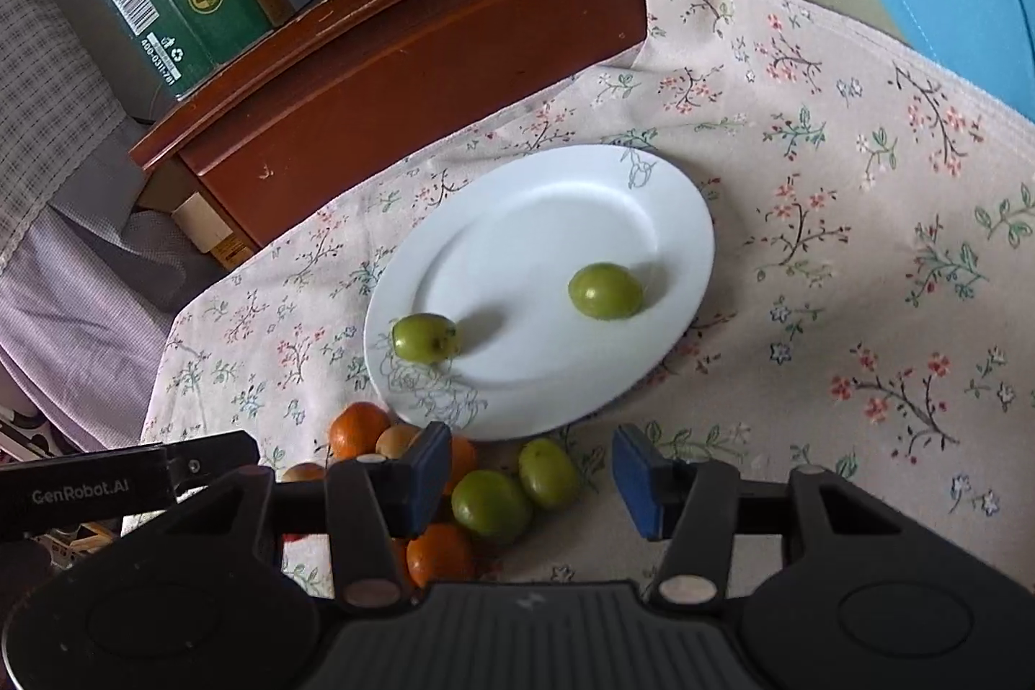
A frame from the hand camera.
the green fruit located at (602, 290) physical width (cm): 3.5
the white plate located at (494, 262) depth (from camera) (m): 0.322
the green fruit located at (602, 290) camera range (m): 0.244
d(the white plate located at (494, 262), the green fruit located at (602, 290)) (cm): 9.7
